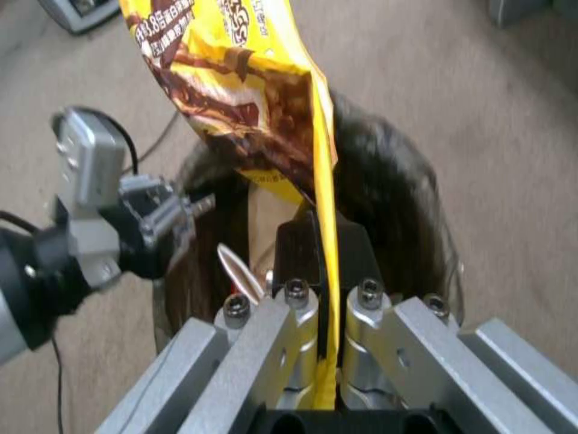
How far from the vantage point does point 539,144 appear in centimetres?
53.0

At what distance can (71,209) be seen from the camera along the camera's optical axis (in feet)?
0.786

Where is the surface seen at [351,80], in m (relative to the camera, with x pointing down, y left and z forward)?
(-0.243, -0.142, 0.706)

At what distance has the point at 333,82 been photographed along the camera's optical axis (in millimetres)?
722

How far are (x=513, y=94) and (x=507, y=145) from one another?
0.090 meters

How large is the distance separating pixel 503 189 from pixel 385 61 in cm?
33.4

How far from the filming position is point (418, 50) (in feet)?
2.228

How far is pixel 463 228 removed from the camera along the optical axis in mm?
526

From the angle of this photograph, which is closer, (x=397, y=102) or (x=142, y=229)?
(x=142, y=229)

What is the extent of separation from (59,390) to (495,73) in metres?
1.099

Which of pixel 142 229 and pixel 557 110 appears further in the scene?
pixel 557 110

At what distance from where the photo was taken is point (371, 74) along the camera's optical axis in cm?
69.4

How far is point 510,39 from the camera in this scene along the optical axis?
0.617 meters

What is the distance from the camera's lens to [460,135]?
58.2cm

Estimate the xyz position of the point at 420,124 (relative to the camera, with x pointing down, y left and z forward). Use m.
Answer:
(-0.143, -0.267, 0.617)

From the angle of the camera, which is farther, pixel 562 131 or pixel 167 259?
pixel 562 131

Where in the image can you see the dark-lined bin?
(397, 199)

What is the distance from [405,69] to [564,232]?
1.249 feet
